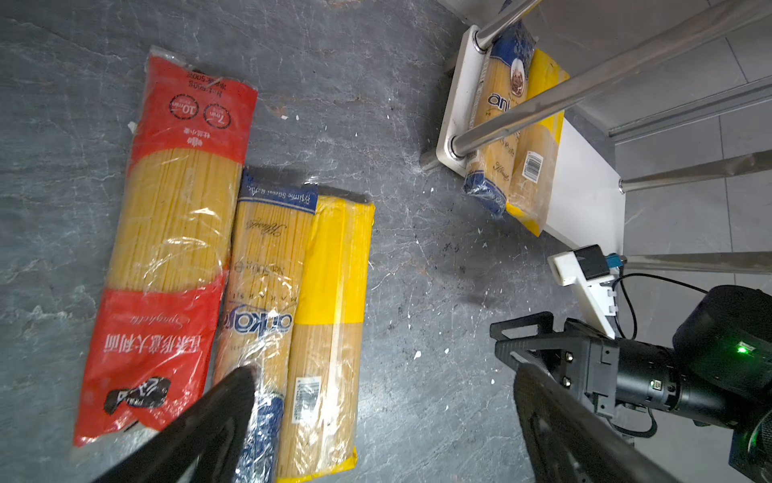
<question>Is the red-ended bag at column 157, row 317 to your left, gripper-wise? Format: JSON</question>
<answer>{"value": true}</answer>
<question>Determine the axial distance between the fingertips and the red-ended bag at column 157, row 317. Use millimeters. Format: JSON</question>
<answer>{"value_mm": 99}</answer>
